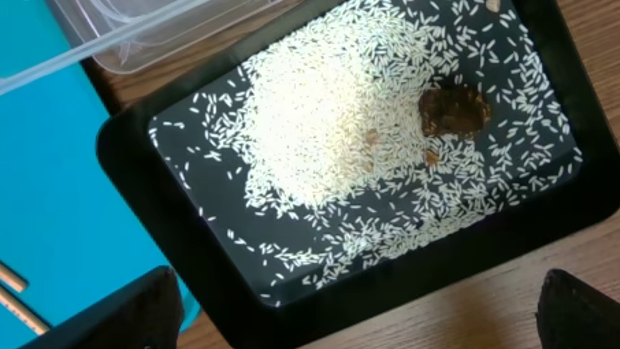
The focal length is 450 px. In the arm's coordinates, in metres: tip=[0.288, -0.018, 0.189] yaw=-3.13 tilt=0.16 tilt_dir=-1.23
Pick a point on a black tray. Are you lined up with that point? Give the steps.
Black tray: pixel (262, 329)
Where the gripper would land: (375, 99)
Gap right in the image ≈ -0.079 m
Gap up in the image ≈ -0.166 m
Image right, in the arm's axes = (cos(yaw), sin(yaw)) = (cos(-3.13), sin(-3.13)) = (-1.000, -0.012)
Image up, in the arm's axes = (-sin(yaw), cos(yaw)) = (0.012, -1.000)
Move = gap right × image right + gap up × image up = -0.079 × (-1.000, -0.012) + (-0.166) × (0.012, -1.000) = (0.077, 0.167) m
Goal = tip + move = (0.288, -0.018) + (0.077, 0.167) = (0.365, 0.149) m
Distance to move = √(0.077² + 0.167²) = 0.184 m
Lined up (within 0.02 m)? 0.184 ≥ 0.02, so no
